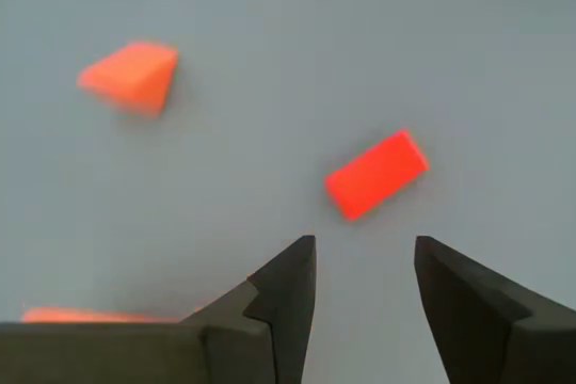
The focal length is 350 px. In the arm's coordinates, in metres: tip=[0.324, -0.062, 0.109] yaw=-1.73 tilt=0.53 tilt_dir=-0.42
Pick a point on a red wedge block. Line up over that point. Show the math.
Red wedge block: at (130, 75)
Where the gripper would land: (323, 254)
Gap right in the image ≈ -0.112 m
Gap up in the image ≈ 0.098 m
Image right, in the arm's axes = (cos(yaw), sin(yaw)) = (cos(-1.73), sin(-1.73)) = (-0.159, -0.987)
Image up, in the arm's axes = (-sin(yaw), cos(yaw)) = (0.987, -0.159)
Move = gap right · image right + gap up · image up = -0.112 · (-0.159, -0.987) + 0.098 · (0.987, -0.159) = (0.115, 0.095) m
Target = tip + move = (0.324, -0.062) + (0.115, 0.095) = (0.439, 0.033) m
Length of the move = √(0.115² + 0.095²) = 0.149 m
Lined up to begin with (within 0.02 m)? 0.149 ≥ 0.02, so no
